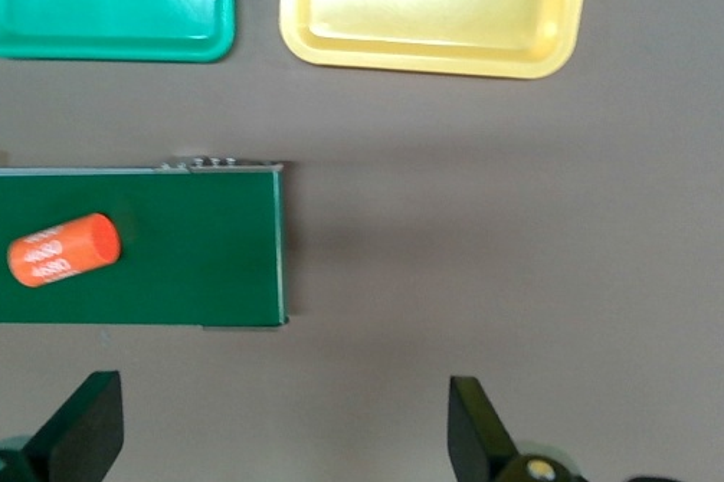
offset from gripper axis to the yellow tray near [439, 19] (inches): 5 to the right and 7 up
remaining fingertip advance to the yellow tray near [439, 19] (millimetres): 382
